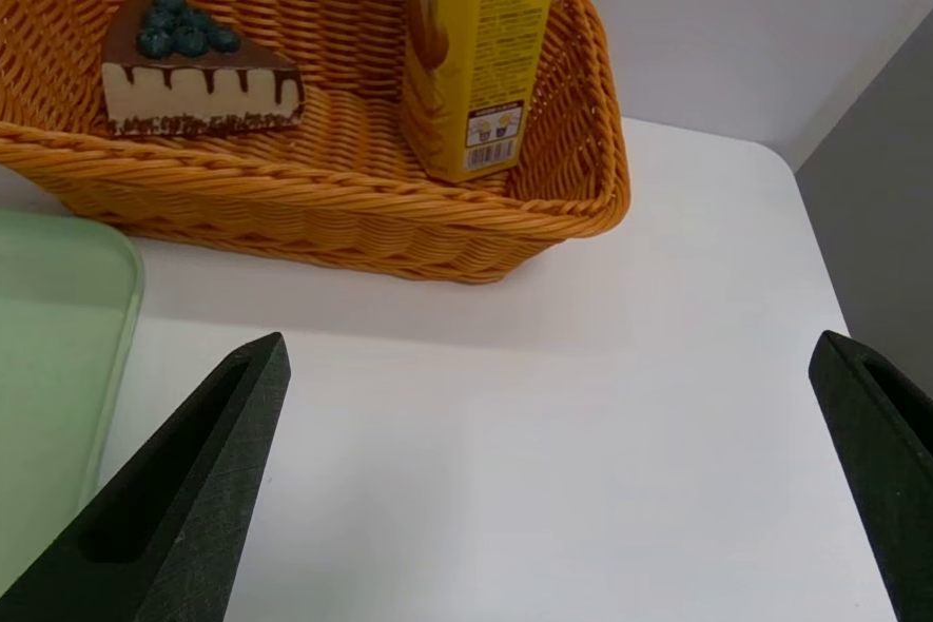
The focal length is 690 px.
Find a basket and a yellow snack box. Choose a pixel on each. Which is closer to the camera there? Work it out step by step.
Basket: pixel (311, 193), depth ≈ 26.9 cm
Yellow snack box: pixel (475, 38), depth ≈ 30.9 cm
Comparison: 26.9 < 30.9
Answer: basket
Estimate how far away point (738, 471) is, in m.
0.356
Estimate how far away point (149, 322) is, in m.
0.319
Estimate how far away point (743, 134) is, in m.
0.503
